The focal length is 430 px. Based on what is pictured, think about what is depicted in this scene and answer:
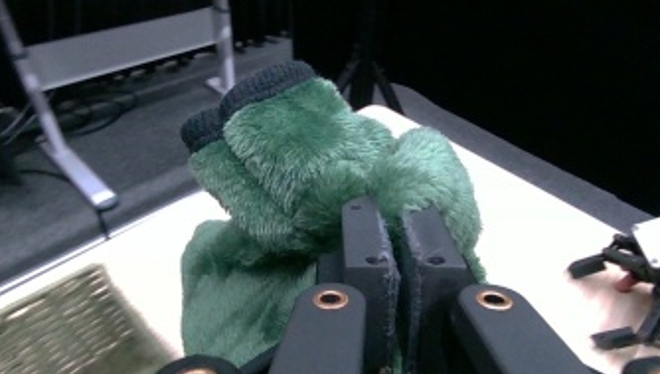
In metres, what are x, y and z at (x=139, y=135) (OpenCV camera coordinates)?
(-0.766, -0.205, 1.766)

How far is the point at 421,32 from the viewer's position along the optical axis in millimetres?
1409

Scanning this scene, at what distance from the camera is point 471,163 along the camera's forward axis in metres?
0.678

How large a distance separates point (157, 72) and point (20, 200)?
3.119 ft

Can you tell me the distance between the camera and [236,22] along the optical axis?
95.19 inches

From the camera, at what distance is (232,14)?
2.368 meters

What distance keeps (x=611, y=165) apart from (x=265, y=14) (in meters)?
2.113

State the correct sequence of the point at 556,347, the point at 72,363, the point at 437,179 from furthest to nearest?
the point at 72,363 → the point at 437,179 → the point at 556,347

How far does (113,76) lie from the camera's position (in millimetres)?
2076

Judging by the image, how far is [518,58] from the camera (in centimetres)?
108.0

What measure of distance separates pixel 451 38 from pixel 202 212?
40.19 inches

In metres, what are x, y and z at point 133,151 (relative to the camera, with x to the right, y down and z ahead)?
(-0.757, -0.136, 1.692)

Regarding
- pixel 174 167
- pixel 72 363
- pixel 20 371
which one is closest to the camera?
pixel 20 371

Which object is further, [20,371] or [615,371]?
[615,371]

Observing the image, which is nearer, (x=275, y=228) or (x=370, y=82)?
(x=275, y=228)

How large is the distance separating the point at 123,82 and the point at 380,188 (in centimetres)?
223.3

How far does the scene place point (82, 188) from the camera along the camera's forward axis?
147.4 cm

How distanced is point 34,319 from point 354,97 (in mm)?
1622

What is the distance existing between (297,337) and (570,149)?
1.113m

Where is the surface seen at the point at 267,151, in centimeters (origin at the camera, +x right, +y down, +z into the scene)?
(-1.8, -1.0, 12.7)

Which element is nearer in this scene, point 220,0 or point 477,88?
point 477,88

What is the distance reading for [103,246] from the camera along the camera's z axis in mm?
504

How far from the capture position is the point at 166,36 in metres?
1.752
